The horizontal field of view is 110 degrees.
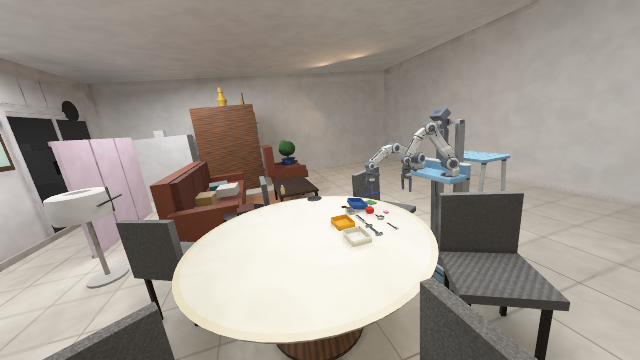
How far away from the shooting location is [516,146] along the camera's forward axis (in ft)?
14.867

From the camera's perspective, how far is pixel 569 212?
3.199m

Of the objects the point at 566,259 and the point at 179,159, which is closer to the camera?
the point at 566,259

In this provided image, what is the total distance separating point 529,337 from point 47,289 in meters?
4.812

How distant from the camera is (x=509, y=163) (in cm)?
470.8

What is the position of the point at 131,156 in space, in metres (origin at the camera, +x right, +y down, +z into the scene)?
(-3.931, -0.490, 4.754)

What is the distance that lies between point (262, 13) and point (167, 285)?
12.402 feet

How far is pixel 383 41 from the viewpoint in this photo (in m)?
5.114

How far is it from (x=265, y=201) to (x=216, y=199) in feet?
5.616

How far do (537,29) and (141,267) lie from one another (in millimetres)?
6484

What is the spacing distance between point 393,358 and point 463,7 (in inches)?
199.54

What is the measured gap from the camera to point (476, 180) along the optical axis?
5.025m

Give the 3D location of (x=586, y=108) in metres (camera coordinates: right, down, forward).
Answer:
(4.111, -1.103, 3.516)

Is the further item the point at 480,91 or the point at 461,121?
the point at 480,91

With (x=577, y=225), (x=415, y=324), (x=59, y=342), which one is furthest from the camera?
(x=577, y=225)

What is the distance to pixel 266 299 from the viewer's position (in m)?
1.096

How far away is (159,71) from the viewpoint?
555.8cm

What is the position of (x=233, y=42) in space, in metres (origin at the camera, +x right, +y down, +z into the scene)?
(-1.618, -2.572, 4.264)

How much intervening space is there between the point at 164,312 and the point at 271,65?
5.834m

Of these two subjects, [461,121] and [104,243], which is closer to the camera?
[461,121]

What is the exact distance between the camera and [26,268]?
325.9cm

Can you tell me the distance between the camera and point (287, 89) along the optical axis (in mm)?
7395

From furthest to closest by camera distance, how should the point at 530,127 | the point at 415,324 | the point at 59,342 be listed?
the point at 530,127 > the point at 59,342 > the point at 415,324
